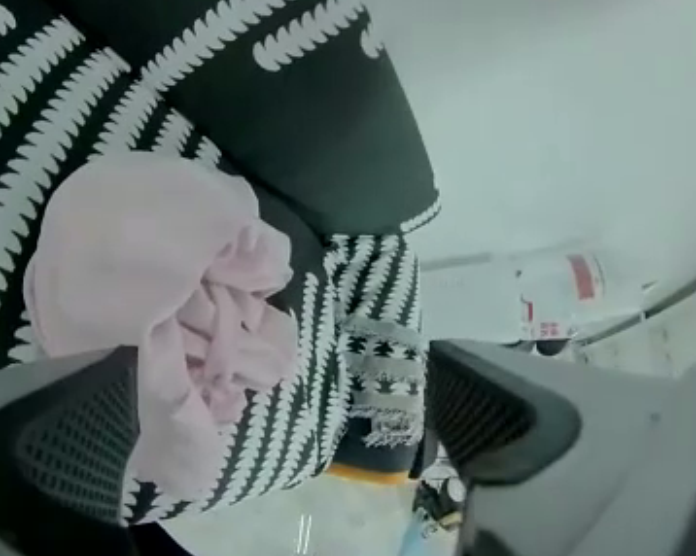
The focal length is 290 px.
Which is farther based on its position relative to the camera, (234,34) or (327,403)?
(327,403)

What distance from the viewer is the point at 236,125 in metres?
0.380

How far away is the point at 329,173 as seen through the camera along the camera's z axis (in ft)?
1.715

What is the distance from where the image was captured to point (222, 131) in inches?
15.18

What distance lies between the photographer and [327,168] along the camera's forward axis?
508 millimetres

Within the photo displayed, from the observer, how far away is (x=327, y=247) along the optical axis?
2.446 feet

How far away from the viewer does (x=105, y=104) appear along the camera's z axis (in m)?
0.235

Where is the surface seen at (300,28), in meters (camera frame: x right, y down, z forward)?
(-0.047, -0.301, 0.271)

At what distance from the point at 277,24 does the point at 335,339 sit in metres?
0.626

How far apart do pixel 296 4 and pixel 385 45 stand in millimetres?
174

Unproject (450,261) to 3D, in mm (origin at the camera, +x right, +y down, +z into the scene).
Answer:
(395, -55, 1145)

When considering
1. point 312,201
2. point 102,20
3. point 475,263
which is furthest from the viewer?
point 475,263

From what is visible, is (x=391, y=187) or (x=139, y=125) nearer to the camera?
(x=139, y=125)

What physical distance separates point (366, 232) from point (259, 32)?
517mm

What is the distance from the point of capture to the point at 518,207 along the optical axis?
813 mm

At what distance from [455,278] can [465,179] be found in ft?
1.796

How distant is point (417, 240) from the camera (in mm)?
976
